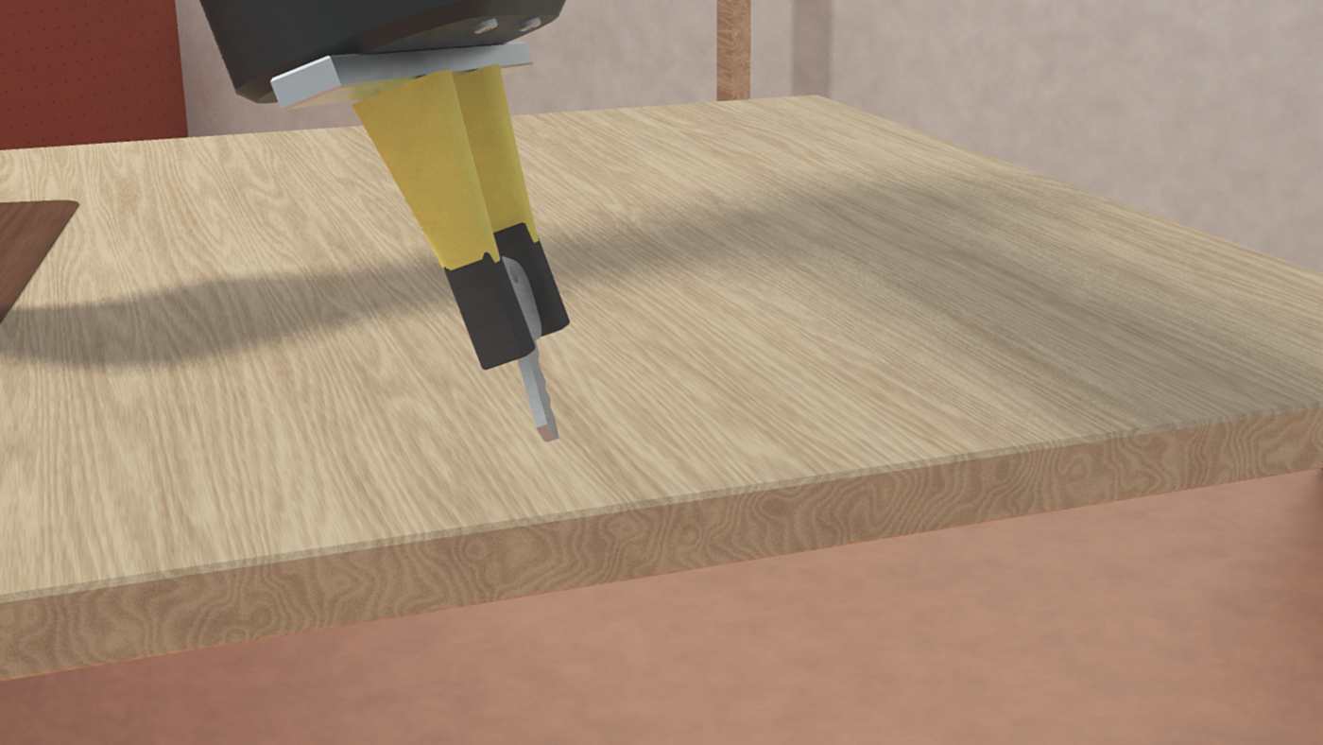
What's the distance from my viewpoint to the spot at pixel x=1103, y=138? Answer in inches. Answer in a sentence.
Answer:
Its depth is about 144.7 inches.
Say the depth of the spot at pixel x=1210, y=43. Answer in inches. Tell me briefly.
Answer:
137.9 inches.
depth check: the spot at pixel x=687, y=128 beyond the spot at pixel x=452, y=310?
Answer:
Yes
